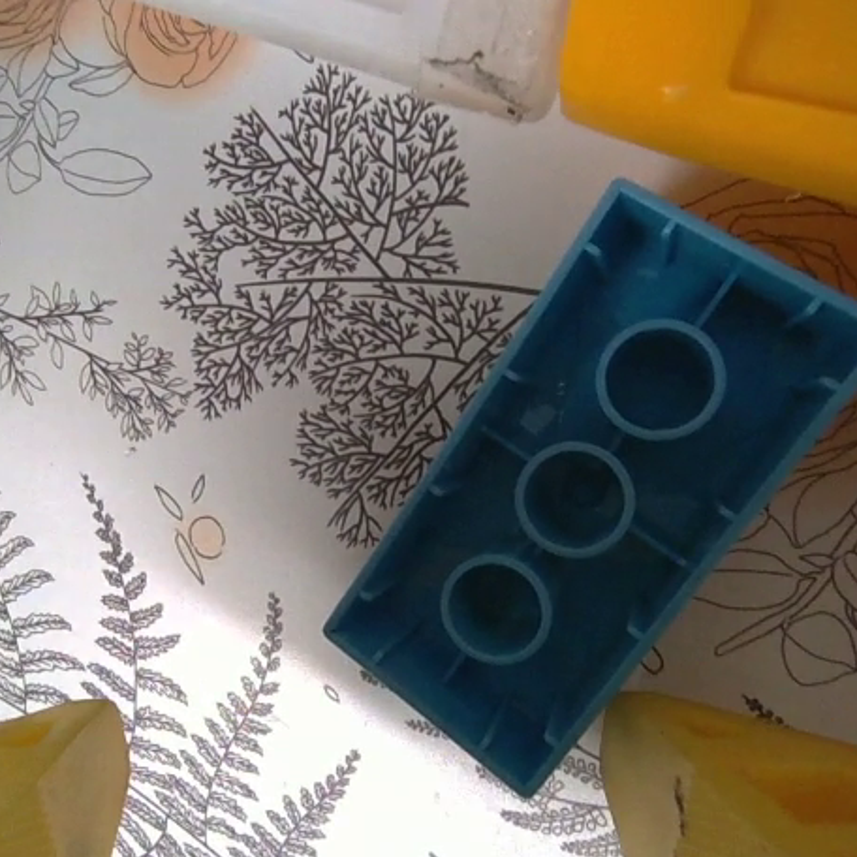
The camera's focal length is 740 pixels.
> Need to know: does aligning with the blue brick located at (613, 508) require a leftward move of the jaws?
No.
